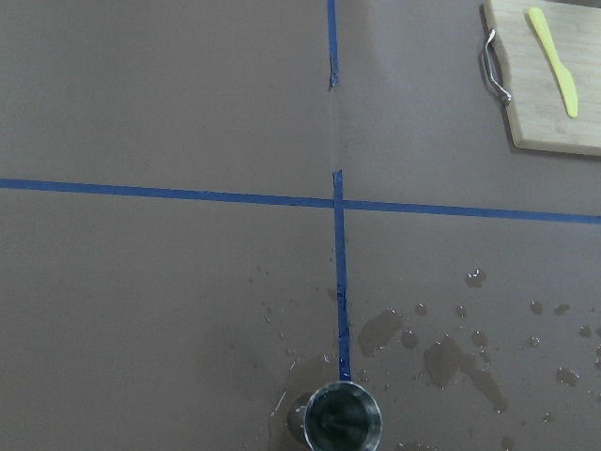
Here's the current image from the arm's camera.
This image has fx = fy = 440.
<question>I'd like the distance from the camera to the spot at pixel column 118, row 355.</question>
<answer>36.6 cm</answer>
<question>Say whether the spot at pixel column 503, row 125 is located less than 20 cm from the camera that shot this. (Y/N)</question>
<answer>N</answer>
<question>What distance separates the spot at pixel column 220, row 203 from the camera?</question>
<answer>43.2 cm</answer>
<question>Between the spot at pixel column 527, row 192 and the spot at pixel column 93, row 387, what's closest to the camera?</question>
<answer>the spot at pixel column 93, row 387</answer>
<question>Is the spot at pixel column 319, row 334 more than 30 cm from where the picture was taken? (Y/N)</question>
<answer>Y</answer>
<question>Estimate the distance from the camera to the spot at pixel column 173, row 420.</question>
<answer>35.3 cm</answer>
